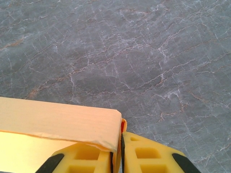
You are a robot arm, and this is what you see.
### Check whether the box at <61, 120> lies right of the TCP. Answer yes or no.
no

